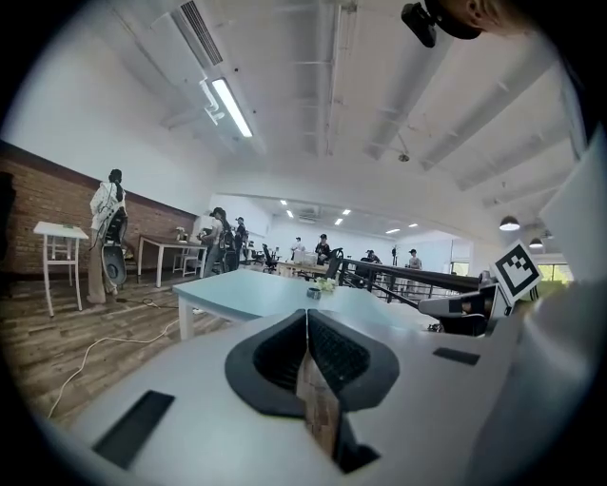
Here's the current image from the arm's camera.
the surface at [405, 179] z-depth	9.8ft.
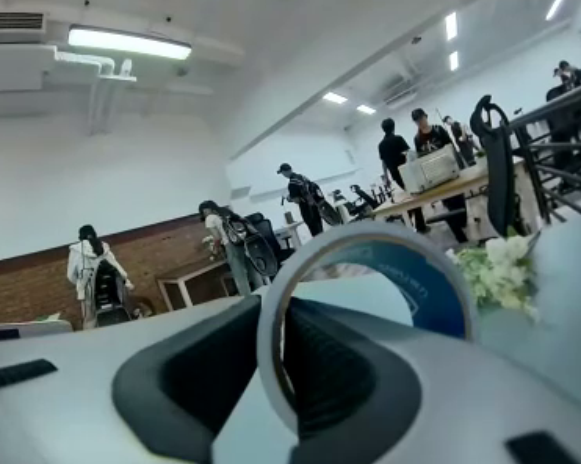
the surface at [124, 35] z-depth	4.1ft.
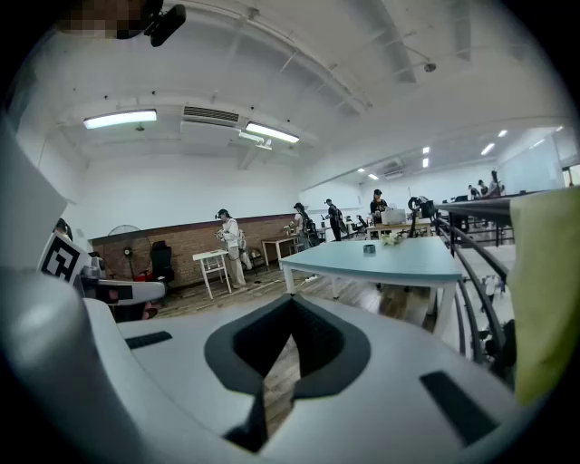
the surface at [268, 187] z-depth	12.9ft.
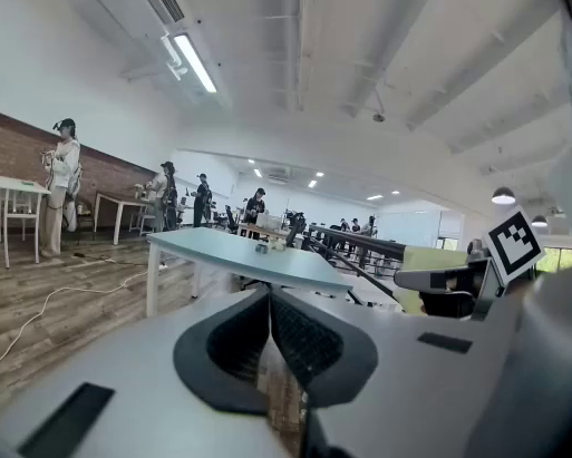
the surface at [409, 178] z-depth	10.9ft.
